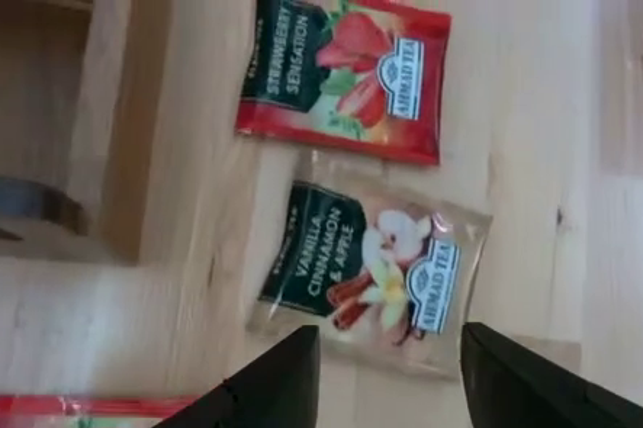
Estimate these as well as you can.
> fingers to the red sachet at 346,67 how far
roughly 112 mm
